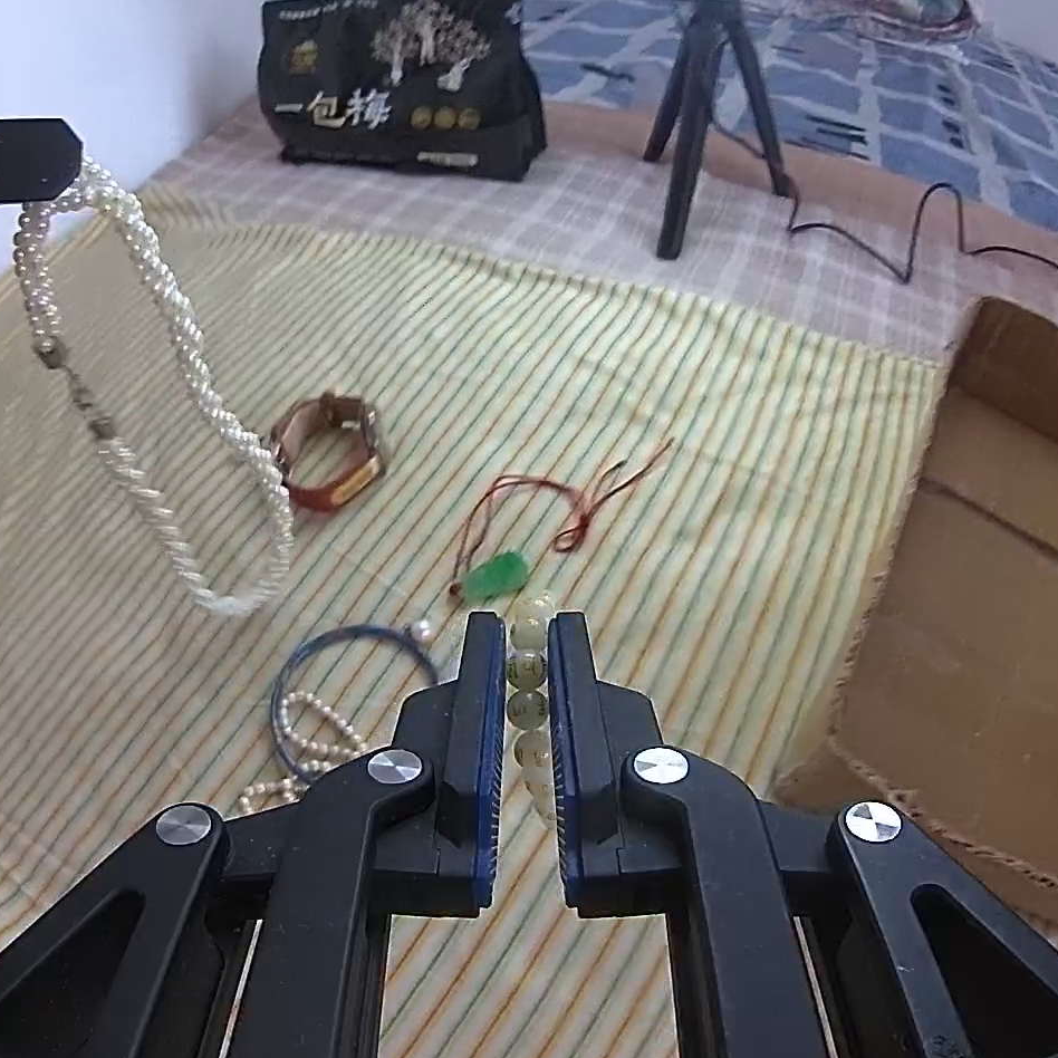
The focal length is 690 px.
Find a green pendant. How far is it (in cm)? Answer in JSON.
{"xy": [498, 577], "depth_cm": 27.1}
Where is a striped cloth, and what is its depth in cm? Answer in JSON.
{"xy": [15, 672], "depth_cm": 24.8}
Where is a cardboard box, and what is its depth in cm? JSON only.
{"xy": [1038, 688], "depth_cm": 21.5}
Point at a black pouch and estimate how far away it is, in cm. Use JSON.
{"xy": [417, 78], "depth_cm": 45.4}
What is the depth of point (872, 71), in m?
0.727
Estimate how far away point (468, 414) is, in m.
0.332
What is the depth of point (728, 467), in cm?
30.2
